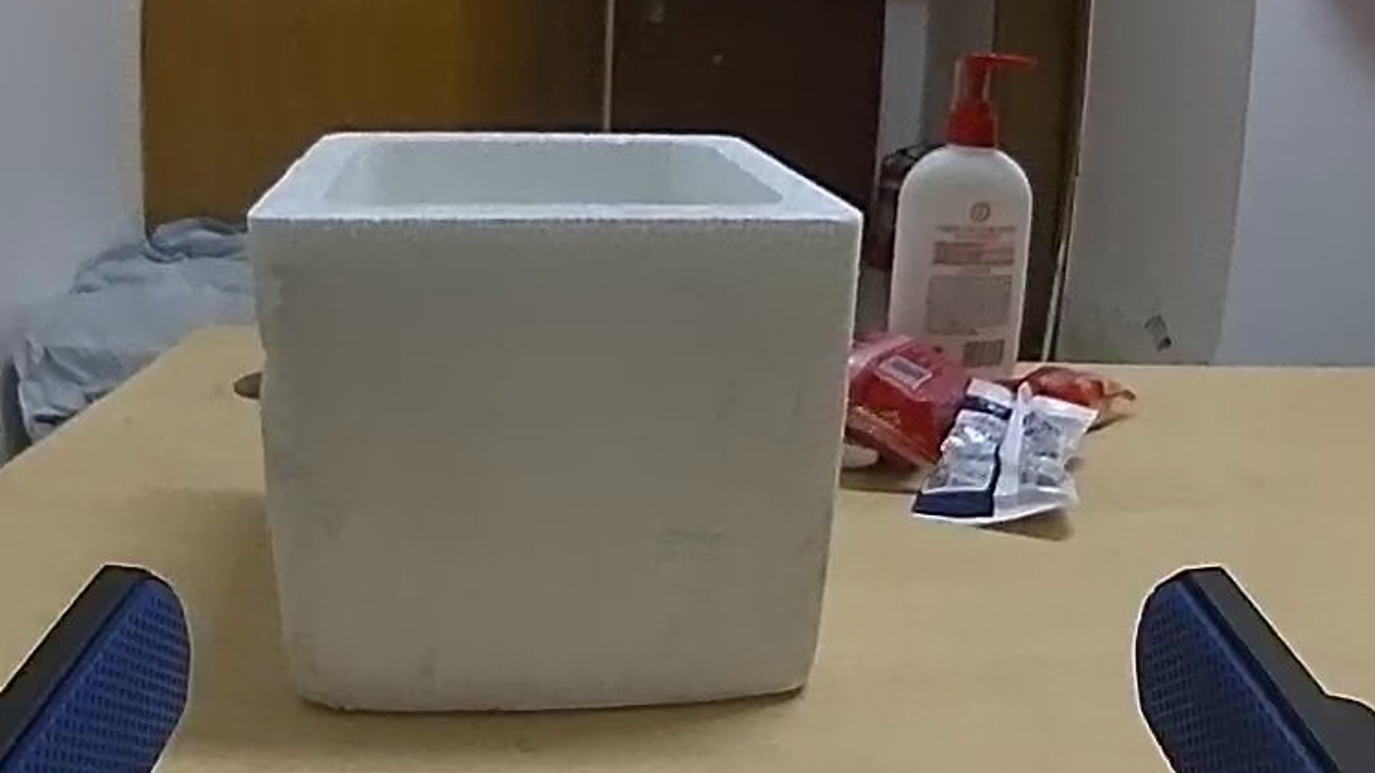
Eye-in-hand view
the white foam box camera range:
32 centimetres
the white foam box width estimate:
17 centimetres
